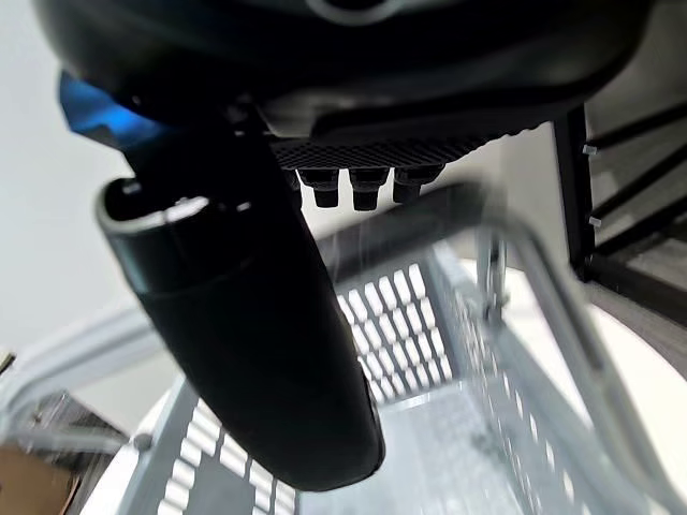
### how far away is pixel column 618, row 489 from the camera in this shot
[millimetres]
about 134 mm

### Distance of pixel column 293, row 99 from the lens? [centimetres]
about 5.0 cm

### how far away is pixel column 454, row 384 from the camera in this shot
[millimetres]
about 391 mm

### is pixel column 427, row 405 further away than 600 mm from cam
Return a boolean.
false

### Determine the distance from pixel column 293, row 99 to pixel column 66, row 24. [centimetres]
about 3.1 cm

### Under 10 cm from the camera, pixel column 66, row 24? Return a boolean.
true

